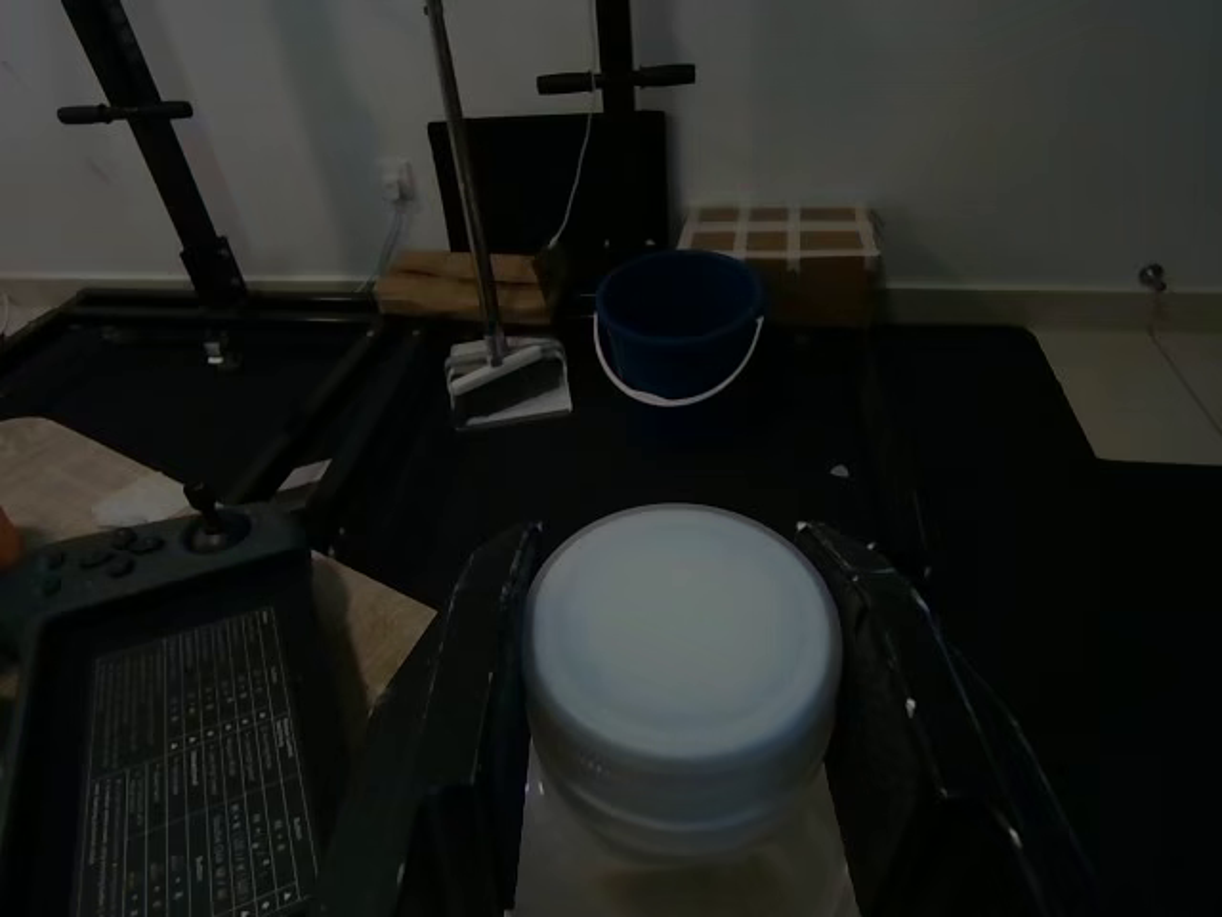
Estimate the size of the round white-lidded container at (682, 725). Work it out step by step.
True size ≈ 4.1 cm
Edges: (682, 505), (682, 854)
Apparent size = 854 − 505 = 349 px
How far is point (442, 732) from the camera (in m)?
0.064
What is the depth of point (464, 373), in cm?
135.1
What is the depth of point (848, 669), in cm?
8.0
